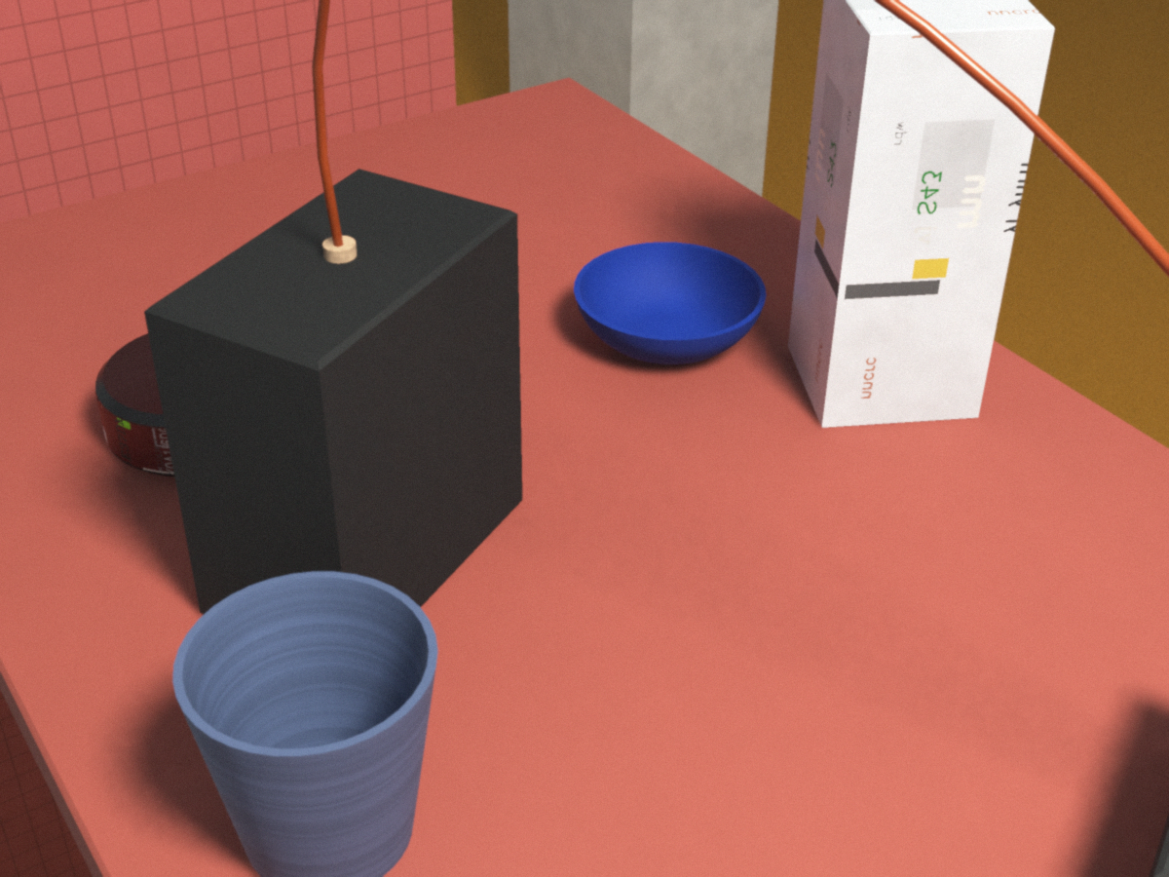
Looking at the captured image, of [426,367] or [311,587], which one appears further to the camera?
[426,367]

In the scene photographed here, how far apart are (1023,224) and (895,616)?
2.297 metres

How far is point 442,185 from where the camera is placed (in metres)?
0.942

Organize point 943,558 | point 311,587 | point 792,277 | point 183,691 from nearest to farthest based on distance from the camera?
point 183,691 < point 311,587 < point 943,558 < point 792,277

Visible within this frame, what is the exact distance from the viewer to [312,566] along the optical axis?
573 mm

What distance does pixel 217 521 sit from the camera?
58.8cm

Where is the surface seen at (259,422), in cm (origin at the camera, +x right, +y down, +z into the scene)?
(-11.5, -0.6, 54.4)

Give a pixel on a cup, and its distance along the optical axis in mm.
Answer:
(312, 694), 546 mm

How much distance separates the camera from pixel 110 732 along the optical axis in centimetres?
57.8

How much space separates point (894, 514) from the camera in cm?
68.7

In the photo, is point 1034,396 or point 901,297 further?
point 1034,396

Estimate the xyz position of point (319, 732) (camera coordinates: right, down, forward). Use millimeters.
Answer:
(-95, 105, 553)

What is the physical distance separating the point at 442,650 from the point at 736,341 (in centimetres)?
24.2

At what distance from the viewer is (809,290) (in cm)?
74.7

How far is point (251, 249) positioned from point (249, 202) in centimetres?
36.1

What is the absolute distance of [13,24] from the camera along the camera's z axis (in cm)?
103.2

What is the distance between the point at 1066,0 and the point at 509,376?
135.49 inches

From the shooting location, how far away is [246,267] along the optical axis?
565mm
